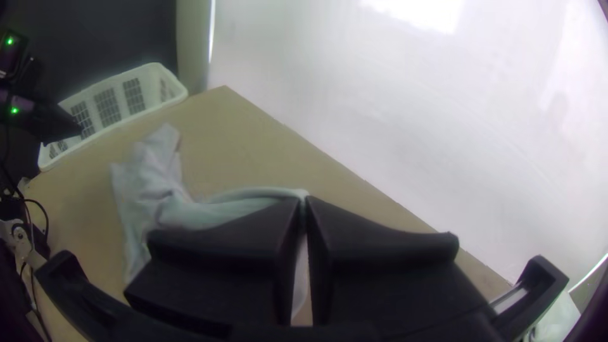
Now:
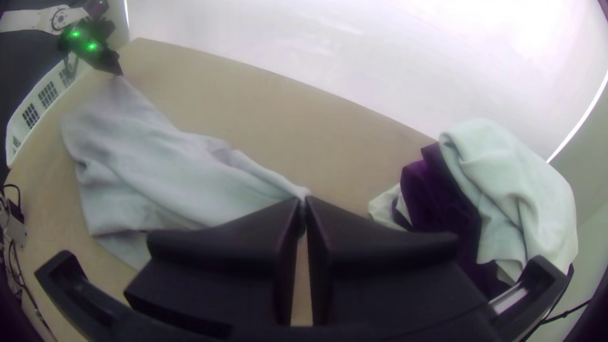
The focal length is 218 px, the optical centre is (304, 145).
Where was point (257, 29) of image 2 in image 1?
[372, 132]
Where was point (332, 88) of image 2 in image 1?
[430, 213]
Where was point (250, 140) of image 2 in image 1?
hidden
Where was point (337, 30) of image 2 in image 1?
[457, 161]
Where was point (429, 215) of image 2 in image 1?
out of view
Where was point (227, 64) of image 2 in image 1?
[339, 171]
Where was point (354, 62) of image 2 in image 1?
[461, 195]
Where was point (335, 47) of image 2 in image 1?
[448, 177]
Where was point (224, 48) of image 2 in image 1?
[326, 136]
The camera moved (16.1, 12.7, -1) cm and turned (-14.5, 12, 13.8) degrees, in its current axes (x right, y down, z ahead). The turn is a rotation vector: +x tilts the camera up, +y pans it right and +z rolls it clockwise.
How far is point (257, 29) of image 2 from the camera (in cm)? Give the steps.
In image 1: (372, 132)
Lens distortion: too large to triangulate
Depth ≈ 52.7 cm
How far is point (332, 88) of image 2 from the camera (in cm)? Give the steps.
In image 1: (430, 213)
Lens distortion: too large to triangulate
Depth ≈ 56.9 cm
